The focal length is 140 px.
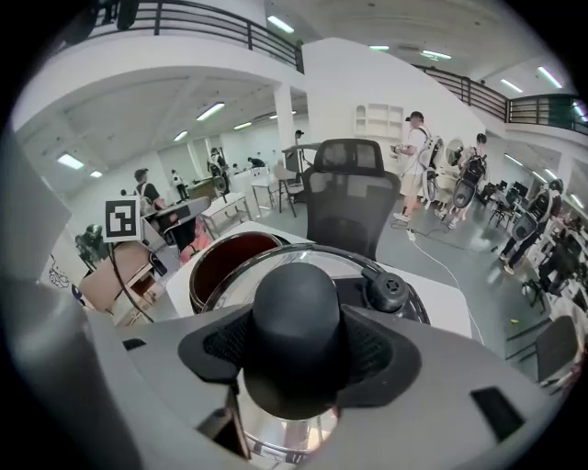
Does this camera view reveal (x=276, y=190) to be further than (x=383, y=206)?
Yes

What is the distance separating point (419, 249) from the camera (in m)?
1.504

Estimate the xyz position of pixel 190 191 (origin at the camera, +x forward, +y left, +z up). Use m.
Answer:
(3.652, 3.389, 1.450)

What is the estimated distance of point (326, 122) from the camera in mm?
2661

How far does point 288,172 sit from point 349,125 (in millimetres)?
1830

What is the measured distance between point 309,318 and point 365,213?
0.732m

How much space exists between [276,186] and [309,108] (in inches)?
87.49

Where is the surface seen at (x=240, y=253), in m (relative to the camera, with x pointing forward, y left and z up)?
(0.357, 0.155, -0.045)

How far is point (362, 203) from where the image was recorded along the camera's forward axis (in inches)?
26.63

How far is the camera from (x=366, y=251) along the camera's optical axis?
0.753m

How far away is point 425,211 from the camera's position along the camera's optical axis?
7.041 ft

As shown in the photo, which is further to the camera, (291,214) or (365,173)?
(291,214)

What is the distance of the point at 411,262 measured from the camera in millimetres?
1385

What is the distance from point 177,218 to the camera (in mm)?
180

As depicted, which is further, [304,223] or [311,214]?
[304,223]

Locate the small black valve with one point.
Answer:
[389, 292]

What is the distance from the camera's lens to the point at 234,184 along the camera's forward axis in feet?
14.775

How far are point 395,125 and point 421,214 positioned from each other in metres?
1.826
